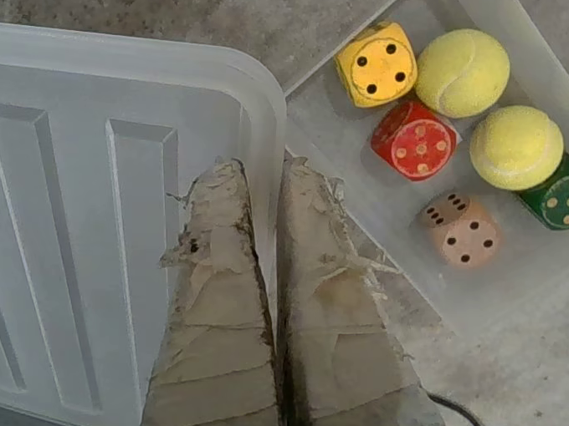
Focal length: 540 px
Operator: How far away from the viewer does the spot at pixel [480, 297] sit? Reply in plain English.
Robot: I'd say 52.9 cm.
Operator: The spot at pixel [342, 10] is less than 100 cm from camera, true?
Robot: yes
Operator: What's the distance from my viewpoint to the spot at pixel [562, 12]? Reply in plain English.
Robot: 43.7 cm.
Operator: I'd like the distance from the camera to the spot at pixel [339, 3]. Reply in plain English.
Robot: It's roughly 41.8 cm from the lens.
Operator: What depth would a depth sensor at the camera report for the spot at pixel [449, 182]? Reply in plain English.
Robot: The spot at pixel [449, 182] sits about 48.1 cm away.
Operator: What's the depth to the spot at pixel [557, 362]? Reply in plain English.
Robot: The spot at pixel [557, 362] sits about 57.1 cm away.
